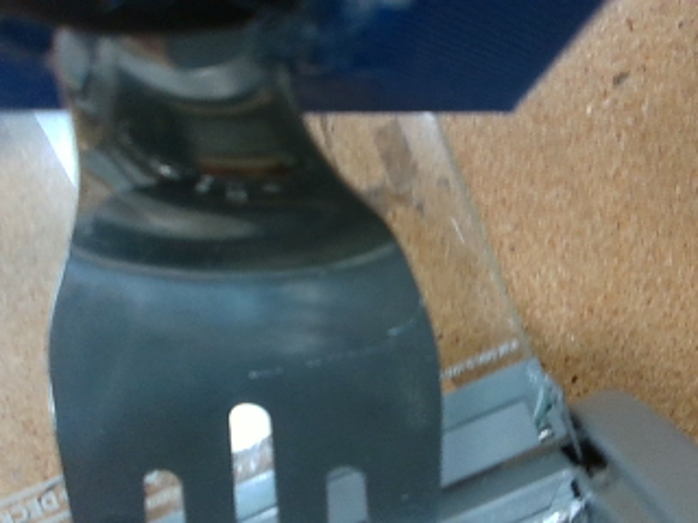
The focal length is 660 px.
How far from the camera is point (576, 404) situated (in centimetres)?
19.0

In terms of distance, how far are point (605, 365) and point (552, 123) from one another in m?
0.098

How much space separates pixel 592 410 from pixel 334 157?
0.125 metres

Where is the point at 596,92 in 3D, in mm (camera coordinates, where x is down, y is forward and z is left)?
(-62, 252, -89)

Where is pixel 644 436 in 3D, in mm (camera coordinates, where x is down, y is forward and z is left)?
(44, 167, -71)

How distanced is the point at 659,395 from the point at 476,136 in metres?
0.129

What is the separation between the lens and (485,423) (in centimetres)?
19.2

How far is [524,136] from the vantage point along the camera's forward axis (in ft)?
0.827

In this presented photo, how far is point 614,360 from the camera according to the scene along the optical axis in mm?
267

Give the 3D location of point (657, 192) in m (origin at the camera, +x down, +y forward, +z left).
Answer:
(-0.025, 0.259, -0.115)

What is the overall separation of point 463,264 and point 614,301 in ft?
0.206

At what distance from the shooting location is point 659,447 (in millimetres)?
162

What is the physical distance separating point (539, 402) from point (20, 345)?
18.4 cm

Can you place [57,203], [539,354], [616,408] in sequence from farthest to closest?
1. [539,354]
2. [57,203]
3. [616,408]

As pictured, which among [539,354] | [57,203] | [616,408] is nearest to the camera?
[616,408]

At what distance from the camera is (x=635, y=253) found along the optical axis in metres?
0.262

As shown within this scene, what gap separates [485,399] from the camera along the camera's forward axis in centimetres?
19.4

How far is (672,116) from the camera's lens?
0.255 m

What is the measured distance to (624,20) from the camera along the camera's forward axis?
0.248m

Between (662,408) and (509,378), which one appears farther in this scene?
(662,408)

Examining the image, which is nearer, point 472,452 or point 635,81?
point 472,452

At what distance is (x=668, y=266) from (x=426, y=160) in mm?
105

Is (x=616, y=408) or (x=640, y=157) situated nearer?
(x=616, y=408)
